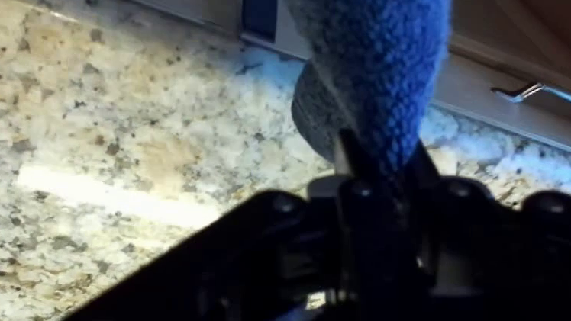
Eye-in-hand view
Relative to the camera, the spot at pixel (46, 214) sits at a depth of 344 mm.
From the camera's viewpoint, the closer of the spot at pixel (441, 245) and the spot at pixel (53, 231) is the spot at pixel (441, 245).
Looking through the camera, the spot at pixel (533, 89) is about 464 mm away.
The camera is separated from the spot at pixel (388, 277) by 92 mm.
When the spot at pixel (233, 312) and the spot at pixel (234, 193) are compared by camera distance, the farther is the spot at pixel (234, 193).
